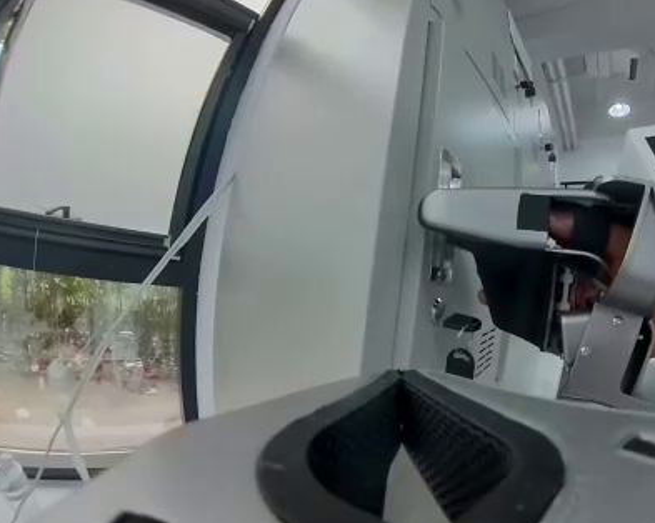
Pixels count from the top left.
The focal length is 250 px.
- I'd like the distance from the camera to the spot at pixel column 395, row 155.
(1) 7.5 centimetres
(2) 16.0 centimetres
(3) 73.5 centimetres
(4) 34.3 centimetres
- 2
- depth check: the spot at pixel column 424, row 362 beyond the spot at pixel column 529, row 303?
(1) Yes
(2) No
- 1
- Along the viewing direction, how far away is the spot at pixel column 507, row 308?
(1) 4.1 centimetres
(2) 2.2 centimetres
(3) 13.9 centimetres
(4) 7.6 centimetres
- 3
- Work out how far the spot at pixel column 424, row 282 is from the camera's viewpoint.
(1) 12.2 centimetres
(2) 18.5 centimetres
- 2
